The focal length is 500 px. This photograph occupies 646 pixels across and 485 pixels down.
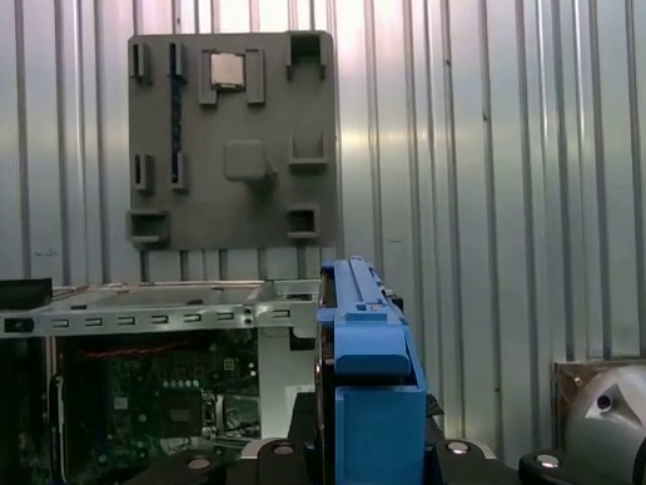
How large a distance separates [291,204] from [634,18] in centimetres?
41.8

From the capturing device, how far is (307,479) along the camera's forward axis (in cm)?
10.4

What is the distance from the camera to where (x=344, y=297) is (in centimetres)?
15.9

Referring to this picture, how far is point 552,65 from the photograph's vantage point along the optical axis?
514mm

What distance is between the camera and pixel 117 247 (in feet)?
1.67

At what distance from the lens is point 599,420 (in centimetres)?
48.0

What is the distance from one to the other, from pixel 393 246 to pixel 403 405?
40.3 cm

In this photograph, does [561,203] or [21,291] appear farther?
[561,203]

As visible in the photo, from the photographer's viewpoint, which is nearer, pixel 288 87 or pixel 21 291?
pixel 21 291

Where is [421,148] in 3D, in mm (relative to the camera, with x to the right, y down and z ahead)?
(102, -98, 513)

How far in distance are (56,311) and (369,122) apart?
0.34 meters

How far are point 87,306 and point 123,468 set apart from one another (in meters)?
0.23

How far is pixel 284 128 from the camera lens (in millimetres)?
501

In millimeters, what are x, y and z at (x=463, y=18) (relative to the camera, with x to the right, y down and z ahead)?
(148, -236, 511)

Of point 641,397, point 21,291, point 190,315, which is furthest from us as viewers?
point 641,397

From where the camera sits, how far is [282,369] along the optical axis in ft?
1.16

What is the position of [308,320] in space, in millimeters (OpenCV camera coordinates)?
(-10, 53, 342)

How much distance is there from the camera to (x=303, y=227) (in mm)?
486

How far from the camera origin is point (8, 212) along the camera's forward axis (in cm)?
50.5

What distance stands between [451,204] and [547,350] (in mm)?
183

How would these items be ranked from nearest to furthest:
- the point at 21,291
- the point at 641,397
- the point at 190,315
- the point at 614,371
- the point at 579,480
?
1. the point at 579,480
2. the point at 190,315
3. the point at 21,291
4. the point at 641,397
5. the point at 614,371

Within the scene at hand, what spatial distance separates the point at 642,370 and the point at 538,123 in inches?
10.75

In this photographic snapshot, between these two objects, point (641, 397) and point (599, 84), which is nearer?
point (641, 397)
